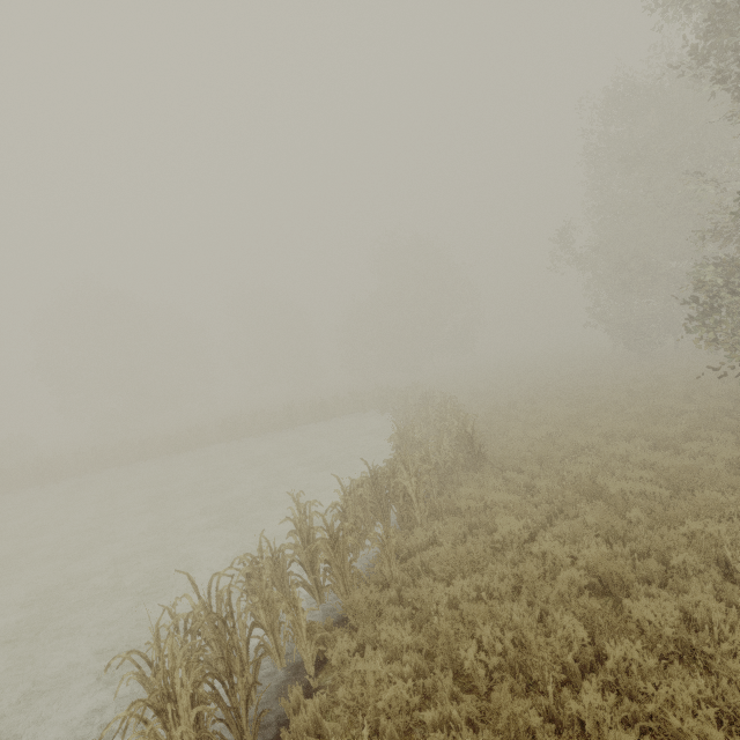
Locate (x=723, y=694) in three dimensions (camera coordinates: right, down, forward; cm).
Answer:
(385, 353, 403)

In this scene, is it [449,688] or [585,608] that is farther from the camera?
[585,608]

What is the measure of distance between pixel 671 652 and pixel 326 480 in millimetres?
12538

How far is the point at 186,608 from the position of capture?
8414 mm

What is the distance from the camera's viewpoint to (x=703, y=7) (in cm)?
1003

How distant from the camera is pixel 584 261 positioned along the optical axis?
23.7 metres

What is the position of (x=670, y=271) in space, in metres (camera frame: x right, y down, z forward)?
(18.93, -6.24, 23.34)

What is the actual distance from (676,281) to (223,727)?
96.0 ft

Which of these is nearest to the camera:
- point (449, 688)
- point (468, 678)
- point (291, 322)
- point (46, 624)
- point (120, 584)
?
point (449, 688)

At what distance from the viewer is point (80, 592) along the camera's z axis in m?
10.3

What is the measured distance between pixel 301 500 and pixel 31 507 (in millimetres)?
16900

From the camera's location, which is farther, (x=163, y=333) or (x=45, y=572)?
(x=163, y=333)

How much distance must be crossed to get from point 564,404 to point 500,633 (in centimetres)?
1547

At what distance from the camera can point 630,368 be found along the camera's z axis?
2389 cm

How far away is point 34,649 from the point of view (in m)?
8.15

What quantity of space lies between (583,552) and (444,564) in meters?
2.44

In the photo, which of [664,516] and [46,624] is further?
[46,624]

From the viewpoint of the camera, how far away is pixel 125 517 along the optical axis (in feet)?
52.5

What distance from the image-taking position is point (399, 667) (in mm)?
4953

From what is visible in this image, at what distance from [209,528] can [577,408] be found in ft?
52.8

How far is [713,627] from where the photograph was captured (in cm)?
473

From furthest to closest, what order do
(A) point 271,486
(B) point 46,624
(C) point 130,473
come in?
(C) point 130,473, (A) point 271,486, (B) point 46,624
